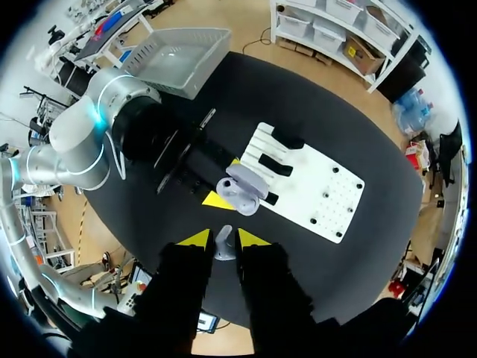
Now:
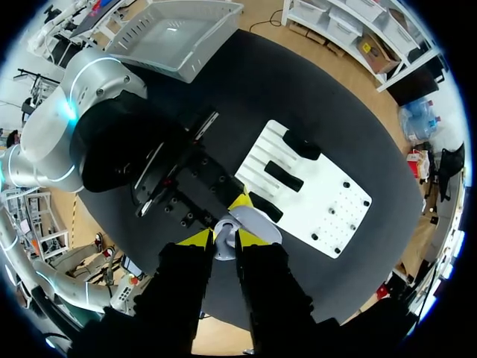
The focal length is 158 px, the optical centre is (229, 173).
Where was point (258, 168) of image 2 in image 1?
[253, 162]
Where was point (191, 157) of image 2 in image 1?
[198, 137]
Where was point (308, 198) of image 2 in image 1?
[302, 184]
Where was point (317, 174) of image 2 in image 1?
[306, 162]
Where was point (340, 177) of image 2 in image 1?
[328, 163]
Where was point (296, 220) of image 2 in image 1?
[293, 205]
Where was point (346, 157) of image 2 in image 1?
[332, 147]
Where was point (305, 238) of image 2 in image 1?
[304, 223]
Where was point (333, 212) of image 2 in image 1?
[327, 196]
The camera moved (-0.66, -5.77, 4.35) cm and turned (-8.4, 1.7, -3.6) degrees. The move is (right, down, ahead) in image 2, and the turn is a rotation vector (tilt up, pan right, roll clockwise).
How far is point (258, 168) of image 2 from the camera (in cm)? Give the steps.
Match in image 1: (253, 162)
Lens distortion: small
Corrected for the turn = (253, 162) rotated by (8.4, -1.7, 3.6) degrees = (250, 140)
Parallax in y = 140 - 168 = -28 px
Pixels from centre = 140 - 173 = -33 px
Depth = (focal length * move down - pixels from centre * move ahead) / parallax = (158 * (-5.77) - (-33) * 4.35) / (-28) = (-911.66 - (-143.55)) / (-28) = -768.11 / (-28) = 27.4 cm
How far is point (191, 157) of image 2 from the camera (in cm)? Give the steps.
Match in image 1: (198, 137)
Lens distortion: small
Corrected for the turn = (198, 137) rotated by (8.4, -1.7, 3.6) degrees = (195, 109)
Parallax in y = 109 - 157 = -48 px
Pixels from centre = 109 - 173 = -64 px
Depth = (focal length * move down - pixels from centre * move ahead) / parallax = (158 * (-5.77) - (-64) * 4.35) / (-48) = (-911.66 - (-278.4)) / (-48) = -633.26 / (-48) = 13.2 cm
